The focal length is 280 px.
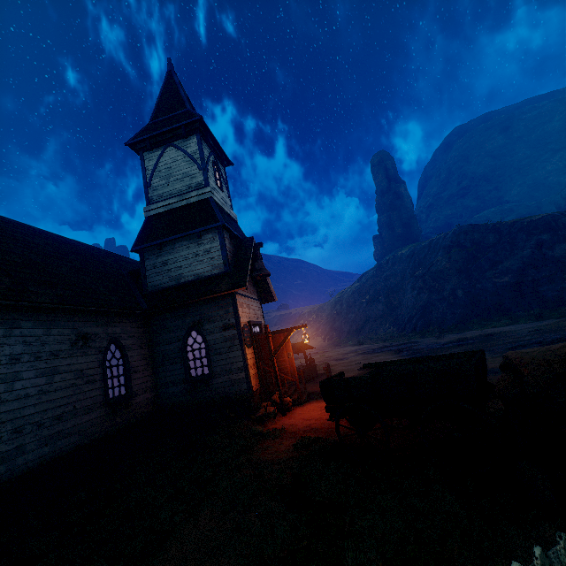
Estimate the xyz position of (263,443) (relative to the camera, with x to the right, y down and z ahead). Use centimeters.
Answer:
(-56, 452, 796)

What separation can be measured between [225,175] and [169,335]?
31.9 feet

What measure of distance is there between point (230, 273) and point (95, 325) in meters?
4.99

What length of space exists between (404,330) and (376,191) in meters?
49.1

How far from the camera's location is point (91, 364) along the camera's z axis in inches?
353

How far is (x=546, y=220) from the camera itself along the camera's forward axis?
2942cm

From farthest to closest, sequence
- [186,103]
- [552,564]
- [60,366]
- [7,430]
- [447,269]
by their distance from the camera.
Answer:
1. [447,269]
2. [186,103]
3. [60,366]
4. [7,430]
5. [552,564]

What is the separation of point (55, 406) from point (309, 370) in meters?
12.7

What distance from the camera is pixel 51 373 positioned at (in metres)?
7.71

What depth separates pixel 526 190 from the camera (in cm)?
7450

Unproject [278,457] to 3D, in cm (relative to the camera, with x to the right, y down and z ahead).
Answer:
(-12, 420, 680)

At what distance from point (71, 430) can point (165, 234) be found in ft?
25.5

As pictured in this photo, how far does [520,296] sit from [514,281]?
199 cm

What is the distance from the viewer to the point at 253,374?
37.6ft

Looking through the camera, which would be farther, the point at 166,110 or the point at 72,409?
the point at 166,110

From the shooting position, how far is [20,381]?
274 inches

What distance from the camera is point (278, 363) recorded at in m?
12.1

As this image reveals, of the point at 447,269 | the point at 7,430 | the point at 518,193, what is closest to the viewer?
the point at 7,430

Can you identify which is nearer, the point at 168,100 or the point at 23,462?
the point at 23,462

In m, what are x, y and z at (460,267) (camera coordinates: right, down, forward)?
(21.52, -1.88, 34.34)

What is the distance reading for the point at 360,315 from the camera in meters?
48.1

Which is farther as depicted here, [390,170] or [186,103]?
[390,170]

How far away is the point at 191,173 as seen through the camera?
13359mm
